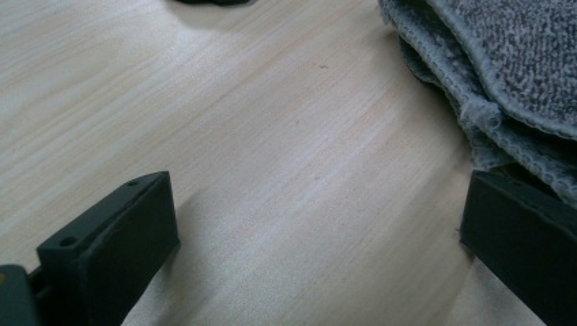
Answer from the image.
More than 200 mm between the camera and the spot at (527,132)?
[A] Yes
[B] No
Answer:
B
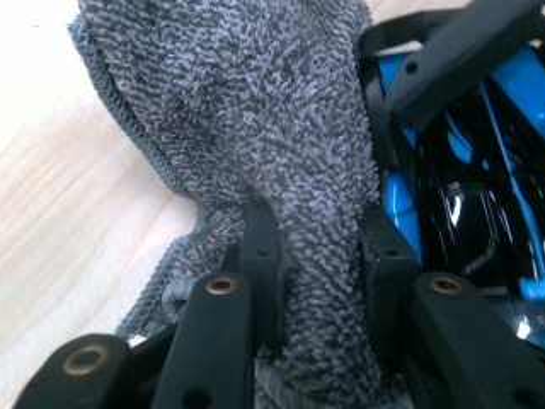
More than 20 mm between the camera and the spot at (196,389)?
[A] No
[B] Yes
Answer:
B
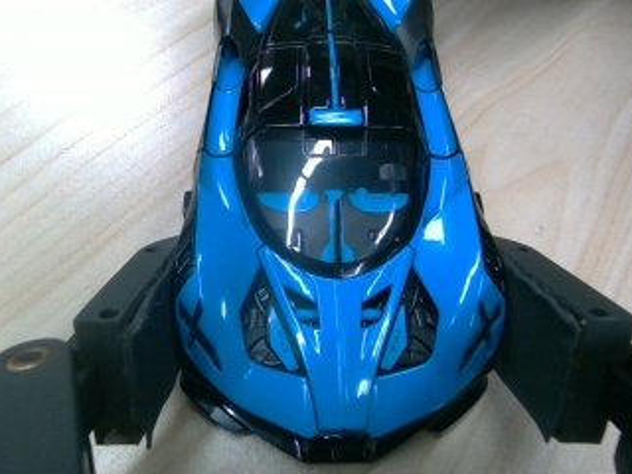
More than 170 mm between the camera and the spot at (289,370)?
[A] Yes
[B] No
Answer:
B
